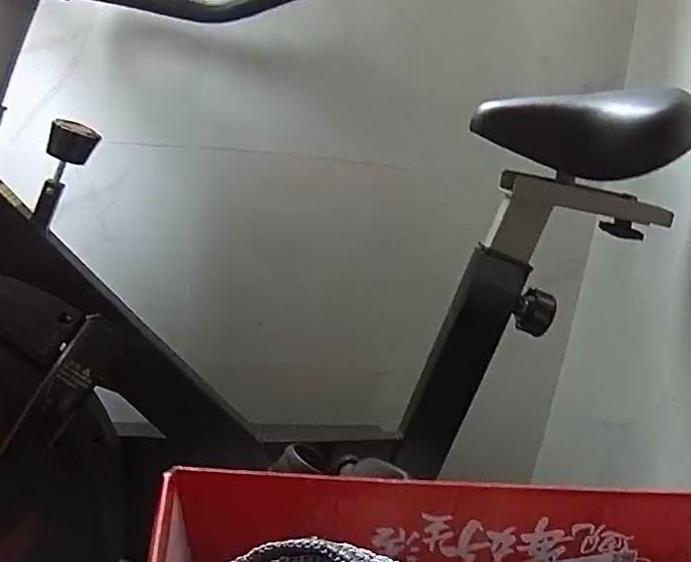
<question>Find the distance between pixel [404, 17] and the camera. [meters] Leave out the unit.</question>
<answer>0.98</answer>
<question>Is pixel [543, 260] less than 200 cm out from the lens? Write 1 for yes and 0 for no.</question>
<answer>1</answer>
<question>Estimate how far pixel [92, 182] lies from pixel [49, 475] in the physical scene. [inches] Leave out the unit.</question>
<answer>17</answer>
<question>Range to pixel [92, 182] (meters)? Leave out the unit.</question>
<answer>0.99</answer>
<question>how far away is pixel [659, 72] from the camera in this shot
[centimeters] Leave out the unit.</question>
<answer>94</answer>
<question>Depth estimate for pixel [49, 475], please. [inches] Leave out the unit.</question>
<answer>30</answer>
